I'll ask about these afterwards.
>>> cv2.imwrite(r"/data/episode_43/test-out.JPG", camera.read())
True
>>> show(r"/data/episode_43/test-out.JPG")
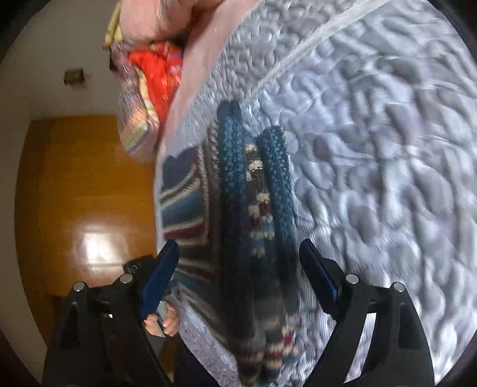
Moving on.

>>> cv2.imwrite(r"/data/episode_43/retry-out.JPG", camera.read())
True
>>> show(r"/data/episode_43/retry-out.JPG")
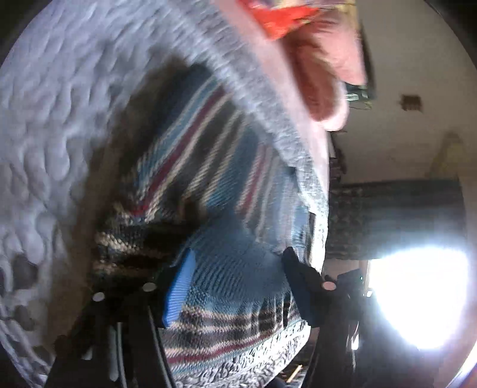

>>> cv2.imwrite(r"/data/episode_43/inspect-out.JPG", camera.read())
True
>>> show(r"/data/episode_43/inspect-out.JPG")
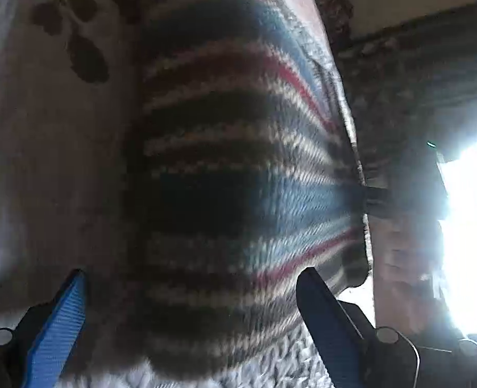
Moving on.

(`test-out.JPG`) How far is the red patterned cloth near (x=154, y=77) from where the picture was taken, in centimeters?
54.9 centimeters.
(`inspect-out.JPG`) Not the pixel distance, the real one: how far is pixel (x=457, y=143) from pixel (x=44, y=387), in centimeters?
263.5 centimeters.
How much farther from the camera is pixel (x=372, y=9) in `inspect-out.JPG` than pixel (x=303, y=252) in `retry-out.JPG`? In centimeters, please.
163.8 centimeters.
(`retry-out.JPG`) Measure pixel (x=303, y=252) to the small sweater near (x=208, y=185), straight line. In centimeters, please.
34.9 centimeters.
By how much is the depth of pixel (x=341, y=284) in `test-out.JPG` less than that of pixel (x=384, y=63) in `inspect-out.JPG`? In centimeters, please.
217.1 centimeters.
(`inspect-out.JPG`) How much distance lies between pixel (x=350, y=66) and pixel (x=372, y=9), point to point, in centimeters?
53.2 centimeters.
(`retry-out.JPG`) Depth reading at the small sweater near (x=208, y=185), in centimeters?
16.1 centimeters.
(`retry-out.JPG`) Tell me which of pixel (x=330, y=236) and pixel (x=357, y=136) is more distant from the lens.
Pixel (x=330, y=236).
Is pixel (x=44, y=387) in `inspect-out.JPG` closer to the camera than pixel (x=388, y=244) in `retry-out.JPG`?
Yes.
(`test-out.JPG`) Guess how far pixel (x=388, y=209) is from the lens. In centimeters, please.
8.6 centimeters.
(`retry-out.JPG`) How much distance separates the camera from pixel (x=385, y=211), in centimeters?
198.0 centimeters.
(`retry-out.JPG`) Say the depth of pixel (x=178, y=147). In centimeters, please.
12.8 centimeters.
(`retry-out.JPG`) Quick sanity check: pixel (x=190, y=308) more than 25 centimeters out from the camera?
No.
